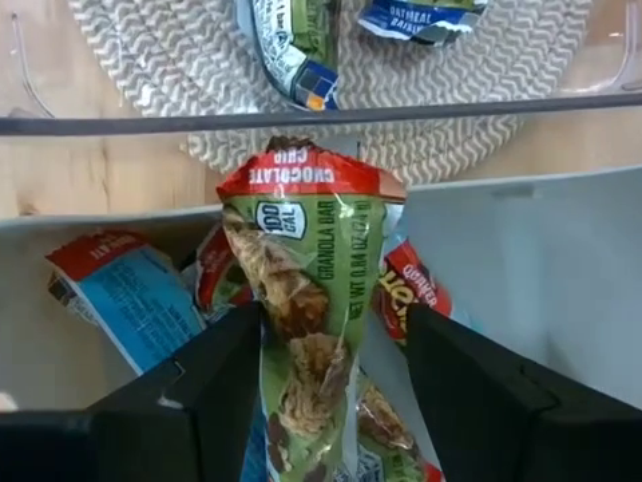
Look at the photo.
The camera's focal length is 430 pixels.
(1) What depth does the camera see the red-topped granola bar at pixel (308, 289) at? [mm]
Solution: 91mm.
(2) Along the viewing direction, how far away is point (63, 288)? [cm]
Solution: 11cm.
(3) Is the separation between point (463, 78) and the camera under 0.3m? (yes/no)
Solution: Yes.
